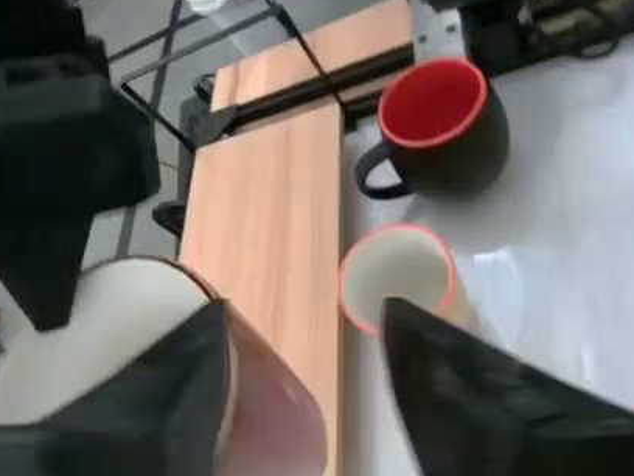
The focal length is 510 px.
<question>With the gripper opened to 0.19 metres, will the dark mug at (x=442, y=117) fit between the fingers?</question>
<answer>yes</answer>
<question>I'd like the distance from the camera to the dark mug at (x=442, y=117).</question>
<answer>43.3 centimetres</answer>
